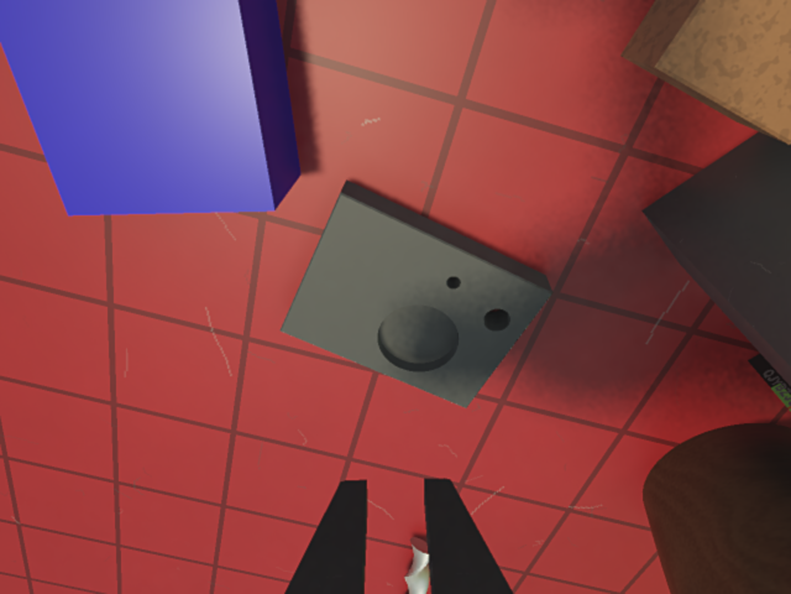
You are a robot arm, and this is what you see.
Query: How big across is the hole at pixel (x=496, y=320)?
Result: About 0.9 cm
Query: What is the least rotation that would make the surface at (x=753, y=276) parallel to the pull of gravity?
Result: About 0°
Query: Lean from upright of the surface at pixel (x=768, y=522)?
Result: About 3°
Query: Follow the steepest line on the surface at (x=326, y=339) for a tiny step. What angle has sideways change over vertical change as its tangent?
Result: About 90°
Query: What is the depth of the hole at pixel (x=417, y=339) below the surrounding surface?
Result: About 0.5 cm
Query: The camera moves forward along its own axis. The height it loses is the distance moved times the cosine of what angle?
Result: About 31°
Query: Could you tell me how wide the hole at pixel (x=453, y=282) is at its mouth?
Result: About 0.5 cm
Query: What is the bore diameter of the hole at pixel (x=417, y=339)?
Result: About 2.8 cm
